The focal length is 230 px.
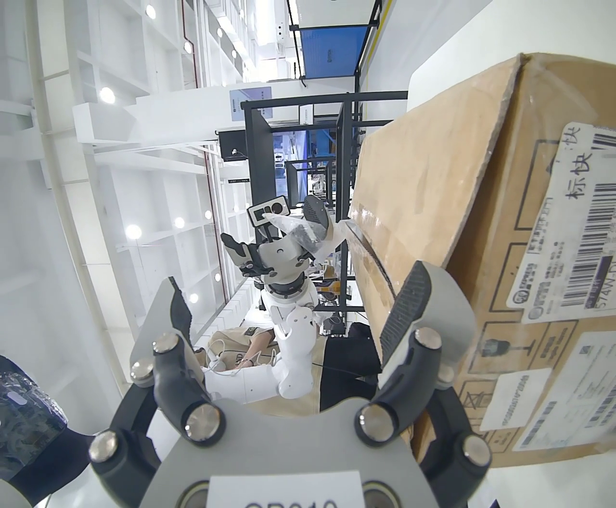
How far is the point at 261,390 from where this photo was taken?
576 millimetres

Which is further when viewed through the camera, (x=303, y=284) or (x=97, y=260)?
(x=97, y=260)

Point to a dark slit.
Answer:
(382, 268)

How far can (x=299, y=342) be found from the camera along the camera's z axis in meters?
0.450

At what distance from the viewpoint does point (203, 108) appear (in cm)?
338.8

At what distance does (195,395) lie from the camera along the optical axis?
0.066 m

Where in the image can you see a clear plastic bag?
[311,234]

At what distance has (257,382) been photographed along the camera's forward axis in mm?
579

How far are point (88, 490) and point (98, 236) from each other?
11.686 feet

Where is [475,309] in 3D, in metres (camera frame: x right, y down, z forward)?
(0.082, 0.024, 0.105)

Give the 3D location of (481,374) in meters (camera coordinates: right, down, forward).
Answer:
(0.097, 0.061, 0.118)

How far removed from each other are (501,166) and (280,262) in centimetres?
25.8

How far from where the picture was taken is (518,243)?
0.090 m

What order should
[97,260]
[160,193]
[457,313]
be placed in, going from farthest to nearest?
[160,193] > [97,260] > [457,313]

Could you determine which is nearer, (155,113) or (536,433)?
(536,433)

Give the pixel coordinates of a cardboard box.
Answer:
[433,169]

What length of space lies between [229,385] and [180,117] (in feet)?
13.412

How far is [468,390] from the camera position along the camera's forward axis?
12.4 centimetres

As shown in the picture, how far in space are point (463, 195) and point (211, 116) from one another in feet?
13.683

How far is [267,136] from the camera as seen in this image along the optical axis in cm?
97.7
